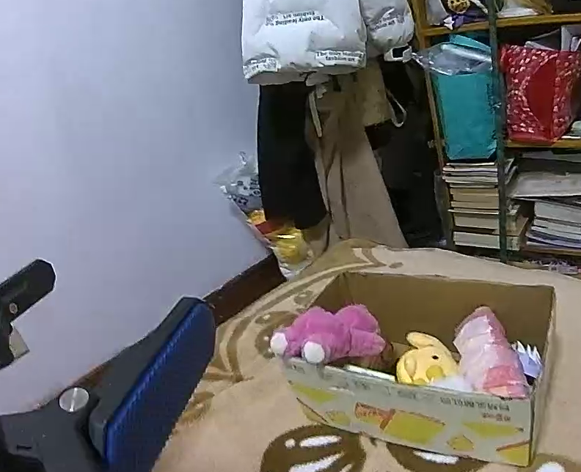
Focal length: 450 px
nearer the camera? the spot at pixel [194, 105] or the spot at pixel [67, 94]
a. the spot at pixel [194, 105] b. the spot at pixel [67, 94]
b.
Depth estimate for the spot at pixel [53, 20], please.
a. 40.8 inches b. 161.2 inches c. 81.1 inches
a.
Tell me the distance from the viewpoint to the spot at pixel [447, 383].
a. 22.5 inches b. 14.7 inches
b.
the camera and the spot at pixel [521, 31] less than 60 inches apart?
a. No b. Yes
b.
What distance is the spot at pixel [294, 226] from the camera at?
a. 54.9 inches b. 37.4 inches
a.
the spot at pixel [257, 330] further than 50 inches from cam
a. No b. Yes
a.
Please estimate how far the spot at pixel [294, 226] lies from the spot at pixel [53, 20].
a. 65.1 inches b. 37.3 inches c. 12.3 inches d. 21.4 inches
b.
